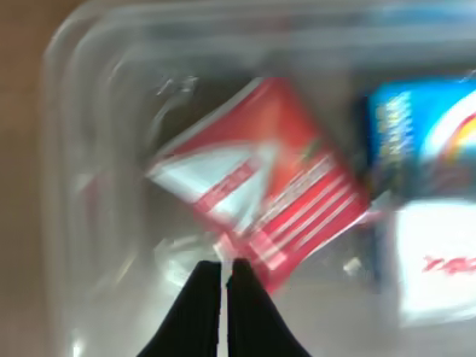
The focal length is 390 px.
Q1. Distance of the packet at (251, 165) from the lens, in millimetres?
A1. Somewhere near 165mm.

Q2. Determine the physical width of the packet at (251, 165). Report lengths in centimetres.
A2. It measures about 6cm.

